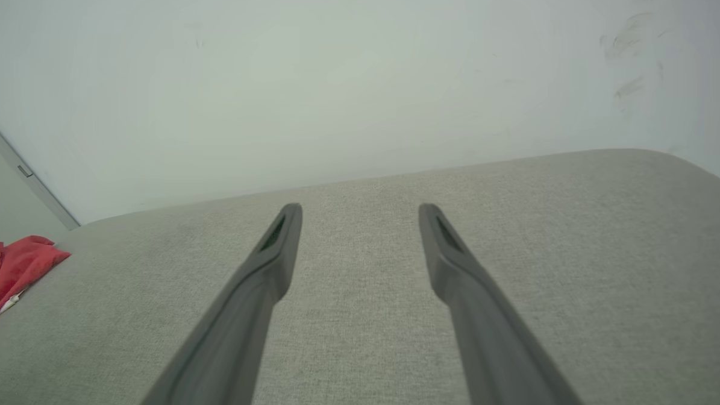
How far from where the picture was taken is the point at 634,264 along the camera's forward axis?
24.2cm

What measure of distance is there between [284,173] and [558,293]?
1.871 feet

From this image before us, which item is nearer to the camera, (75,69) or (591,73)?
(591,73)

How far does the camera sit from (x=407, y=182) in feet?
1.417

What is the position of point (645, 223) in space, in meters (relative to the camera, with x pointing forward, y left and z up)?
(0.276, -0.275, -0.021)

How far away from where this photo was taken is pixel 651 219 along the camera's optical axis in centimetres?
27.8

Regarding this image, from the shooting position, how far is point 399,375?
0.209 m

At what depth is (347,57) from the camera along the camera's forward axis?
528 mm

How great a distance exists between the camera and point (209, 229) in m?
0.428

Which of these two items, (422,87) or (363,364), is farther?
(422,87)

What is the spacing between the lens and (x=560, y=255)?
0.866 feet

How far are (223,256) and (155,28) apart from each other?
487 millimetres

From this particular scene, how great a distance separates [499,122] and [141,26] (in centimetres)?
71.3

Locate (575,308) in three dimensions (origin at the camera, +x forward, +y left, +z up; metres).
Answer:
(0.222, -0.164, -0.081)

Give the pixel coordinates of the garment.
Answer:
(5, 271)

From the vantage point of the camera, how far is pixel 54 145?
2.317 feet

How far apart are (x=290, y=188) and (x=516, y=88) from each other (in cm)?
51.0
